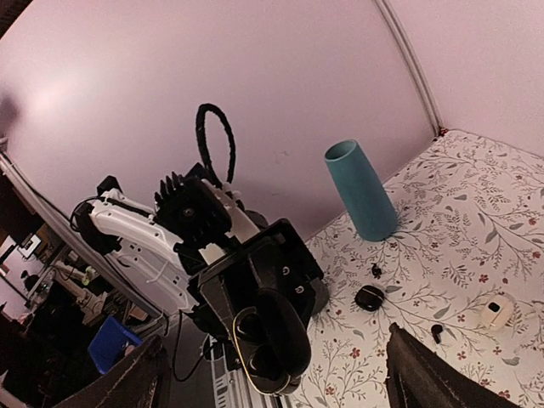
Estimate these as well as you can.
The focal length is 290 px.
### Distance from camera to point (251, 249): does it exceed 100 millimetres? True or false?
true

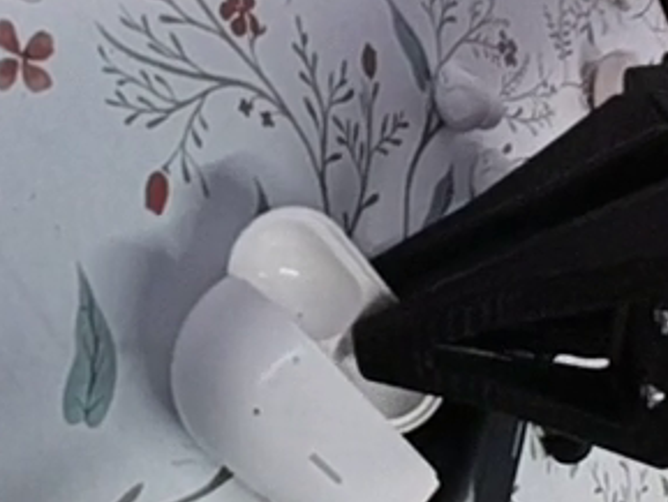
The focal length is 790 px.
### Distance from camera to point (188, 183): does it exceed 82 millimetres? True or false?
true

